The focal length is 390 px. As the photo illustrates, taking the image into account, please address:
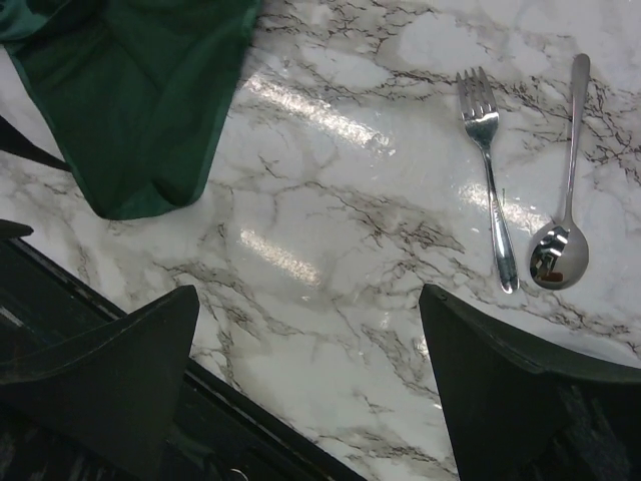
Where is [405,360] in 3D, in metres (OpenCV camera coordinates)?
(0.065, 0.094, 0.314)

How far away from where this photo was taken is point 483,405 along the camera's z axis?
92 millimetres

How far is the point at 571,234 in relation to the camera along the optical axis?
0.901 feet

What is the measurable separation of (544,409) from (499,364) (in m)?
0.017

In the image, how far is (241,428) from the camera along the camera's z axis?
1.174 ft

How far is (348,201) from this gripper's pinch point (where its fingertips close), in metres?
0.179

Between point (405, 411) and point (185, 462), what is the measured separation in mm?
219

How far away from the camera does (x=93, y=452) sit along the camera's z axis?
82 millimetres

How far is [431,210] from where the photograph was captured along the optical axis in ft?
0.989

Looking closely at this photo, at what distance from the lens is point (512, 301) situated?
0.953ft

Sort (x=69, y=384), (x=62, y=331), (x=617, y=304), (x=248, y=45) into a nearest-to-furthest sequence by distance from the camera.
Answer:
(x=69, y=384) < (x=617, y=304) < (x=248, y=45) < (x=62, y=331)

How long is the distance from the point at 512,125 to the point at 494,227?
0.075 metres

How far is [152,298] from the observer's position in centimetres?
37.4

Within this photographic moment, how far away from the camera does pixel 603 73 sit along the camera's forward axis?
0.266m

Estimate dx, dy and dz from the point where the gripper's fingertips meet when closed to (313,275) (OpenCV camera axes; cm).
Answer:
(-0.2, 0.7, 18.0)

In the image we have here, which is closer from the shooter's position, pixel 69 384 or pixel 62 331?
pixel 69 384

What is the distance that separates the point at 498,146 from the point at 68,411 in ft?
0.966

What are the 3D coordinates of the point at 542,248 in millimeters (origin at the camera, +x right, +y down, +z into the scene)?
(158, 4, 281)

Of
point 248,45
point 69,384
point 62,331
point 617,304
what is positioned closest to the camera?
point 69,384

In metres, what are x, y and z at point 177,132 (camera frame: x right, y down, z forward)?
(-0.129, -0.097, 0.347)

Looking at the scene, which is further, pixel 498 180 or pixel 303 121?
pixel 303 121

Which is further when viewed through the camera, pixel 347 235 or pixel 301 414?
pixel 301 414

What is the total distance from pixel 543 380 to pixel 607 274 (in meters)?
0.262

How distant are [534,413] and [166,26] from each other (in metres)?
0.395

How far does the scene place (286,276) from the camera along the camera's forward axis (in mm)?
336

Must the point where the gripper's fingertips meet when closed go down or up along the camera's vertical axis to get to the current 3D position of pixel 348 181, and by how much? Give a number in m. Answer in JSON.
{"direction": "up", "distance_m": 0.068}

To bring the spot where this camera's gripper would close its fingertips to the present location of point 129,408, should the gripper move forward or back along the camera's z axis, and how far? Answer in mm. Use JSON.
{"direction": "back", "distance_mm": 52}
